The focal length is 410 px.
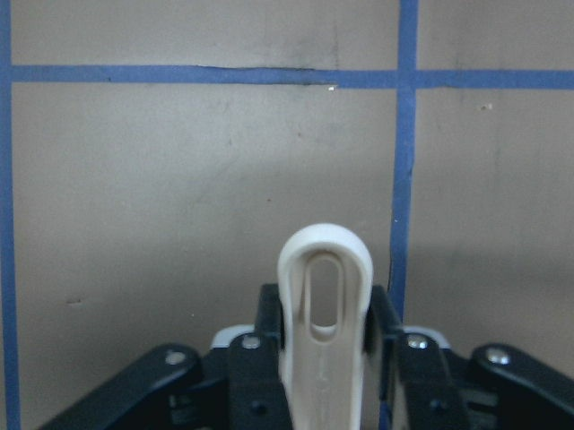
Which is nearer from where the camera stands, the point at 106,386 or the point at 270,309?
the point at 106,386

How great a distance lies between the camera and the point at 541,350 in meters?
0.222

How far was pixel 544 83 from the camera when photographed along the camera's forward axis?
0.214 meters

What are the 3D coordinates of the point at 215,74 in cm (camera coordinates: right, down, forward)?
(-4.2, -7.8, 23.3)

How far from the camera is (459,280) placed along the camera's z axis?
22.5 cm

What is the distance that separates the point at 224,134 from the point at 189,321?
0.110m

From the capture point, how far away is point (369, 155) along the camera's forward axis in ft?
0.741

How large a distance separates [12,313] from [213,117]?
175 mm

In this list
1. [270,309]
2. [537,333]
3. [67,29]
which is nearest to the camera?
[270,309]

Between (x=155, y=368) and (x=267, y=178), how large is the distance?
0.487 ft

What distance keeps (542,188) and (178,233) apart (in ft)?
0.657

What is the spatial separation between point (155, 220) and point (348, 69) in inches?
5.46

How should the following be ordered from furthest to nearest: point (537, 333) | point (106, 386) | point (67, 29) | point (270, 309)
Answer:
point (67, 29) > point (537, 333) > point (270, 309) > point (106, 386)

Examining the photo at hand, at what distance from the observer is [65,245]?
25.0 cm

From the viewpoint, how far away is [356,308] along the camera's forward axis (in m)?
0.143

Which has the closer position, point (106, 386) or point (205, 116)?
point (106, 386)

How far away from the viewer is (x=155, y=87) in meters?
0.238

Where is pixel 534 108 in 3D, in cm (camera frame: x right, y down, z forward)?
(12.7, -5.5, 21.5)

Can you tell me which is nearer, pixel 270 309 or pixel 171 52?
pixel 270 309

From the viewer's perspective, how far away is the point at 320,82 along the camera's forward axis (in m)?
0.226

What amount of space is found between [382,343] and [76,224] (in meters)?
0.204

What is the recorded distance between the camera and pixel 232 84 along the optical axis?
0.232 metres

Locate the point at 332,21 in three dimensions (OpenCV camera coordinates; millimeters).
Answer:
(22, -104, 224)
